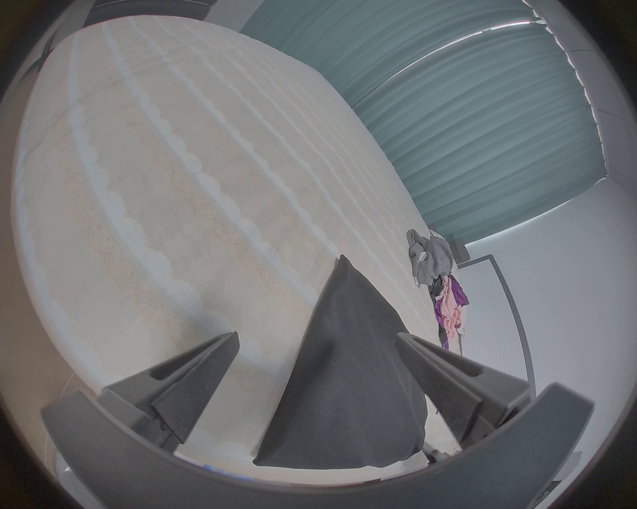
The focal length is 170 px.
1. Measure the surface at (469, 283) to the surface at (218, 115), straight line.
About 1685 mm
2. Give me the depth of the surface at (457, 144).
About 991 mm
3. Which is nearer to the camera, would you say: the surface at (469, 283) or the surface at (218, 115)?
The surface at (218, 115)
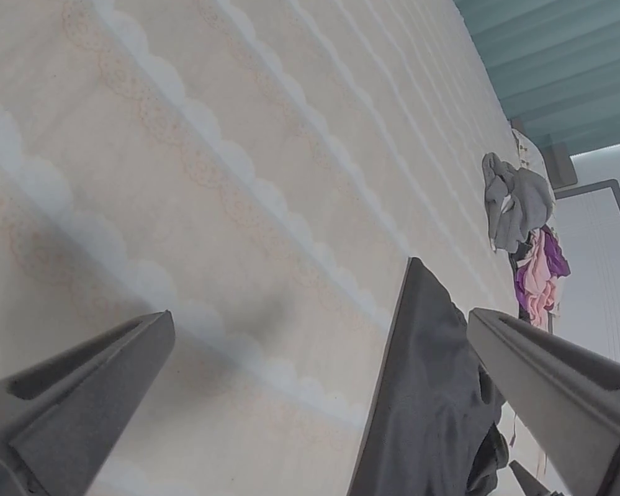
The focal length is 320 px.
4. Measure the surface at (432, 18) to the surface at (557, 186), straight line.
About 1416 mm
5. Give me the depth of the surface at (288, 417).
About 177 mm
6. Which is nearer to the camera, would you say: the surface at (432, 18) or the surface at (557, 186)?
The surface at (432, 18)
